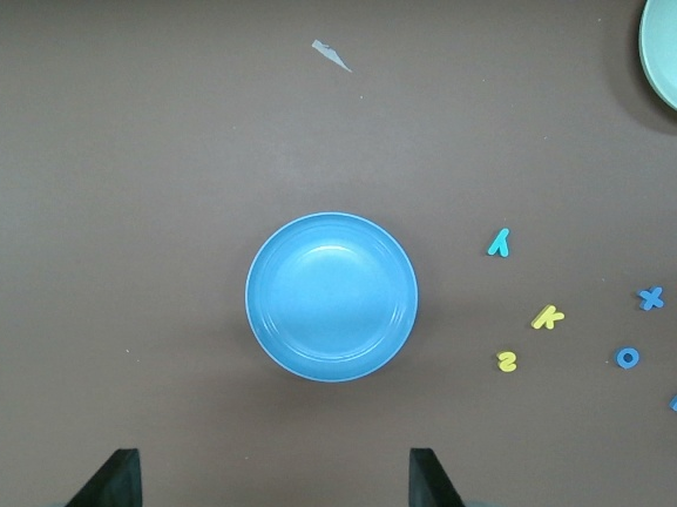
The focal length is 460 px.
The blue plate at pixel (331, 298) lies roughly 38.3 centimeters from the fingertips.
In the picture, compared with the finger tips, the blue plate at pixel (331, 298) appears higher.
